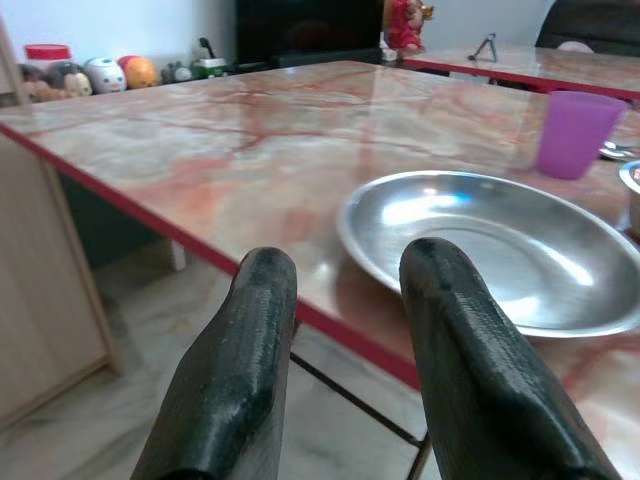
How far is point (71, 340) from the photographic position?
903 millimetres

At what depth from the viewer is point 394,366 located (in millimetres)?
224

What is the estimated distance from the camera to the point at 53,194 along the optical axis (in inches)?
31.09

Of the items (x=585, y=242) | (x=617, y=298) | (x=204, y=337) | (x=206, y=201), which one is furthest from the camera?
(x=206, y=201)

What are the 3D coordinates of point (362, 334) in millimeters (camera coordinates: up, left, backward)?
(-55, -23, -233)

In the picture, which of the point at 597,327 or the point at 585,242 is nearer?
the point at 597,327

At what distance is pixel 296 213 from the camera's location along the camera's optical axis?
1.144ft

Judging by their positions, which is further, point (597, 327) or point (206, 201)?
point (206, 201)

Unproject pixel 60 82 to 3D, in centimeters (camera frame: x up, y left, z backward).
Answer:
(40.6, 68.3, -104.3)

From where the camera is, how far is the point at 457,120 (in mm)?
640

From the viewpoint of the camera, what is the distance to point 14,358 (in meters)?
0.822

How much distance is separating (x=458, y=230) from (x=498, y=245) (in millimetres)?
32

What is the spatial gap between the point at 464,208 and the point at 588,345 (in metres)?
0.144

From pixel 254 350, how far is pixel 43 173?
887 millimetres

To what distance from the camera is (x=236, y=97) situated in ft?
2.267

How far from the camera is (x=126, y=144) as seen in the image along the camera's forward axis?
47.2cm

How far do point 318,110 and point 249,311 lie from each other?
1.998 ft

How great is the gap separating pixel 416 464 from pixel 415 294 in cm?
78.0

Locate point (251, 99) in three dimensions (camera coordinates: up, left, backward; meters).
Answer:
(0.236, 0.121, -0.682)

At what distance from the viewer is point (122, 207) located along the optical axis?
1.230 ft

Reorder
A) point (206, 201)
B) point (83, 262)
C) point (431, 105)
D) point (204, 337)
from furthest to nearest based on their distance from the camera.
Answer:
1. point (83, 262)
2. point (431, 105)
3. point (206, 201)
4. point (204, 337)

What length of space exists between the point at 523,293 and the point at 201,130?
0.430m
